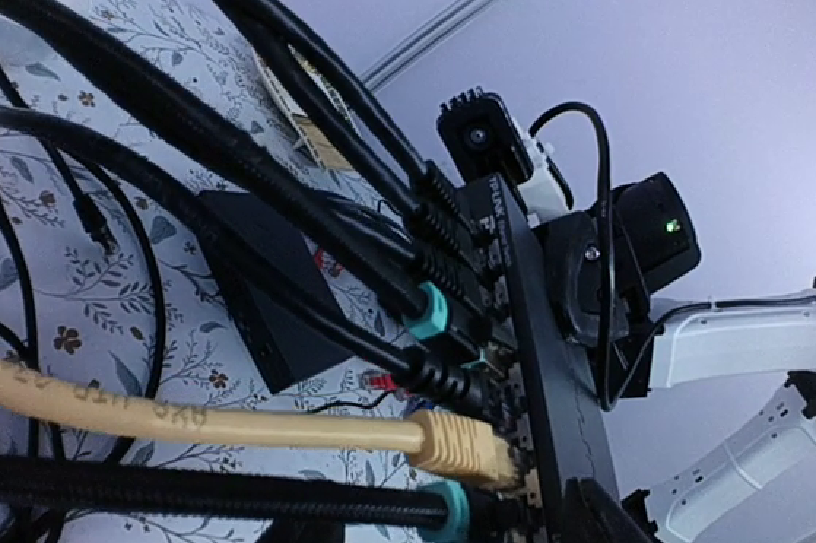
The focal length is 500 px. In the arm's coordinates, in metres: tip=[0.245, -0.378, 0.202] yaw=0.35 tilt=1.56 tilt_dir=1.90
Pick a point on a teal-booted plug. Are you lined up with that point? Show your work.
Teal-booted plug: at (453, 533)
Where the gripper would land if lowered vertically: (452, 501)
Gap right in the picture: about -0.005 m
Gap up in the picture: about -0.012 m
Picture right, in the arm's axes = (cos(yaw), sin(yaw)) = (cos(0.35), sin(0.35)) = (0.939, 0.343)
Picture up, in the arm's axes = (-sin(yaw), cos(yaw)) = (-0.343, 0.939)
Move = gap right * picture right + gap up * picture up = -0.005 * (0.939, 0.343) + (-0.012) * (-0.343, 0.939) = (-0.001, -0.013) m
Target = tip + move = (0.245, -0.378) + (-0.001, -0.013) = (0.244, -0.391) m
Distance to move = sqrt((-0.001)^2 + (-0.013)^2) = 0.013 m
Lined up (within 0.02 m)? 0.013 < 0.02, so yes
